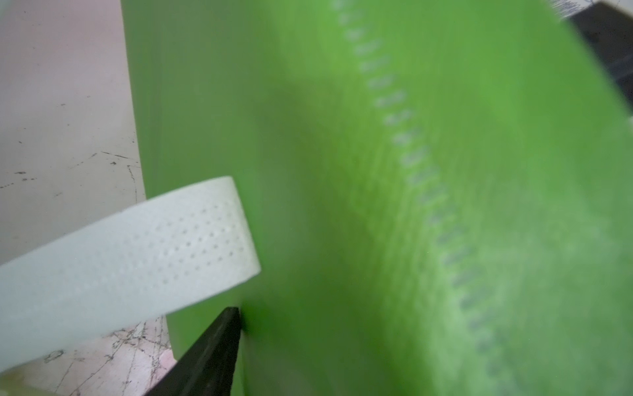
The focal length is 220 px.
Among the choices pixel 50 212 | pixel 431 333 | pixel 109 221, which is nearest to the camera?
pixel 431 333

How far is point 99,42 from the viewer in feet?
0.753

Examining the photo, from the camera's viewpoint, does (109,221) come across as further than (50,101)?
No

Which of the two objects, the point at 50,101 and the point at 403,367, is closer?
the point at 403,367

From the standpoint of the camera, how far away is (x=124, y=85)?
231 millimetres

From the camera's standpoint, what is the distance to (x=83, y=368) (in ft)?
0.556

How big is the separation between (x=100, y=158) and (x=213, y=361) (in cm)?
23.0

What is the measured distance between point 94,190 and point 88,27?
0.165m

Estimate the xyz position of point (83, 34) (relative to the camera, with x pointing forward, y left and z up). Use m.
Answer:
(0.224, 0.232, 0.151)

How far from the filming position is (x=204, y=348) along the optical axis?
0.070 metres

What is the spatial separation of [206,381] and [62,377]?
0.196 meters

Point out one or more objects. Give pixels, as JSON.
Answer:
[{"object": "green wall", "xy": [343, 171]}]

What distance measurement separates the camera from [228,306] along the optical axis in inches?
3.85

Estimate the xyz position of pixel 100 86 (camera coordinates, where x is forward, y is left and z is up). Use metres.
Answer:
(0.220, 0.211, 0.099)

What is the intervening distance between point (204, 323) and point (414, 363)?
118mm

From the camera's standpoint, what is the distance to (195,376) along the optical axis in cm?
6.1

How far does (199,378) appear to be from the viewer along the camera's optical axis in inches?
2.47

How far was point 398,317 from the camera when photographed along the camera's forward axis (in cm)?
4.7
